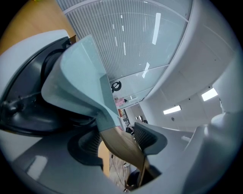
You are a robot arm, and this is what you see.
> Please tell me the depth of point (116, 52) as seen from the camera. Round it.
61 cm
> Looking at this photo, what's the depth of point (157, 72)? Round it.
128 cm
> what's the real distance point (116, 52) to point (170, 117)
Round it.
362 cm
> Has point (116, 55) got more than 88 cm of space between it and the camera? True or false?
false
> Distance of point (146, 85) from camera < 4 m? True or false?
true
